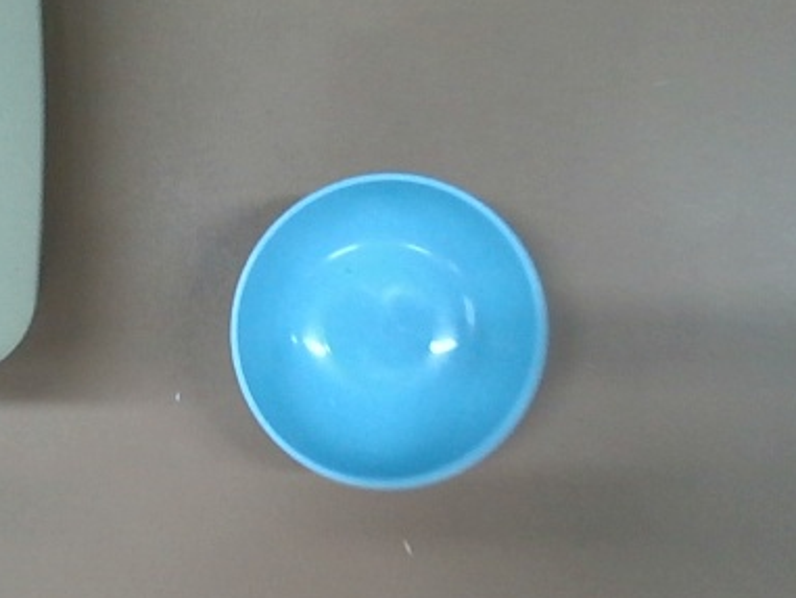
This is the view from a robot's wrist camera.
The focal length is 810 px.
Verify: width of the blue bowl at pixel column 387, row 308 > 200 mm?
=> No.
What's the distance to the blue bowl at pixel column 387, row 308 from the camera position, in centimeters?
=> About 38.7 cm from the camera.
